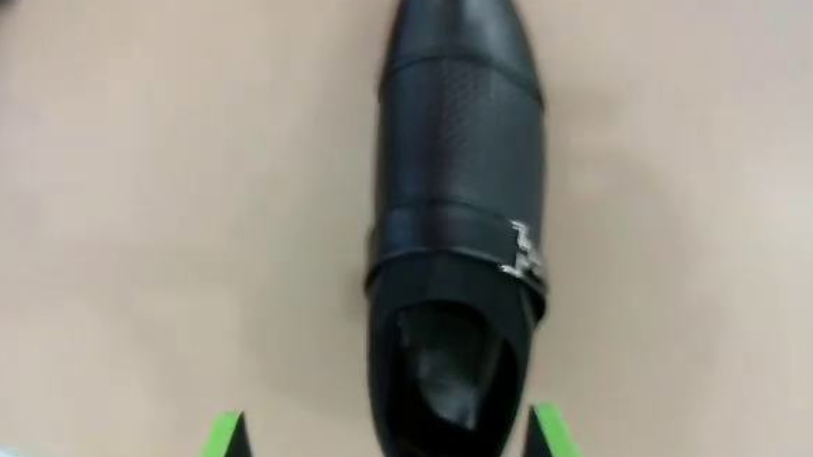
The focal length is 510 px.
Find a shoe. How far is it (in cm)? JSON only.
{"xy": [454, 283], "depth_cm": 18.4}
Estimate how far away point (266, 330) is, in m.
0.300
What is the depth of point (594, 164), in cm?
26.0
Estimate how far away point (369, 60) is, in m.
0.258
